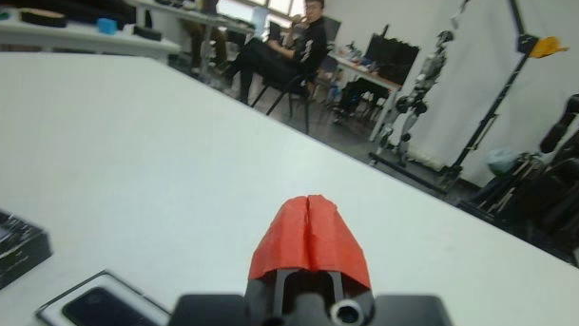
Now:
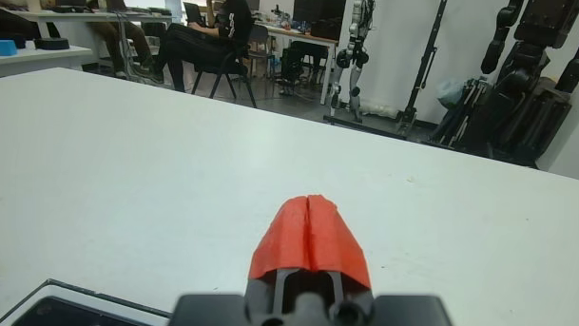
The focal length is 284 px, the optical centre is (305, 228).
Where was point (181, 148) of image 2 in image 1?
[239, 164]
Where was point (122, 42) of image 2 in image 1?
[205, 43]
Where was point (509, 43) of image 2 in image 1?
[572, 129]
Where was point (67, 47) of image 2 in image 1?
[159, 39]
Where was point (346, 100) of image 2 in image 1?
[395, 143]
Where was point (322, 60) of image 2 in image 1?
[381, 99]
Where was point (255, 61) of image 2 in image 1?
[318, 87]
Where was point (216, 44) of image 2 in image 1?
[288, 64]
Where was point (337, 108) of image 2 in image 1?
[385, 148]
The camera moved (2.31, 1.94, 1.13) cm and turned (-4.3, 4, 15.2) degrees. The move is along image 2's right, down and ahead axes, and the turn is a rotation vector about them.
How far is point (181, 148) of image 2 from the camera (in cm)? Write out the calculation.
In image 1: (239, 164)
Lens distortion: small
Corrected for the turn = (239, 164) rotated by (4.3, -4, -15.2) degrees = (199, 163)
Parallax in x = 199 - 181 = 18 px
Pixels from centre = 199 - 305 = -106 px
Depth = (focal length · move right - pixels from centre · move ahead) / parallax = (284 · 2.31 - (-106) · 1.13) / 18 = (656.04 - (-119.78)) / 18 = 775.82 / 18 = 43.1 cm
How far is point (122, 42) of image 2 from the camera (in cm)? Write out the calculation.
In image 1: (205, 43)
Lens distortion: small
Corrected for the turn = (205, 43) rotated by (4.3, -4, -15.2) degrees = (124, 43)
Parallax in x = 124 - 122 = 2 px, too small to triangulate
Depth ≈ 304.0 cm
